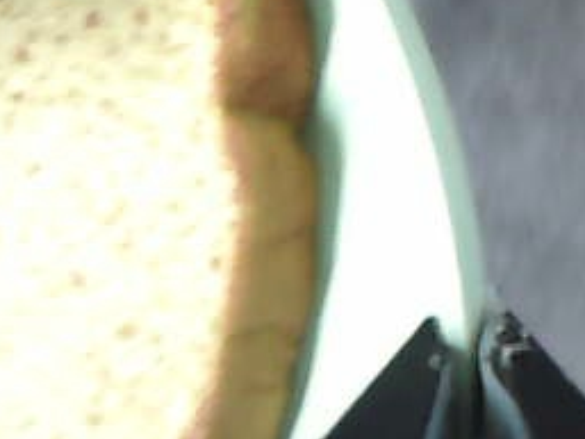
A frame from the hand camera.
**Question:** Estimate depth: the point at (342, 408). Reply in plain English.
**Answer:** About 163 mm.

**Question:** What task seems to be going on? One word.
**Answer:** Grasping

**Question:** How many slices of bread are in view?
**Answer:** Just one

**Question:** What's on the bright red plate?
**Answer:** The plate is pale green, not red; bread is on it.

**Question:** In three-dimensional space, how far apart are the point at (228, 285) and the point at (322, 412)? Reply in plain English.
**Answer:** I get 26 mm.

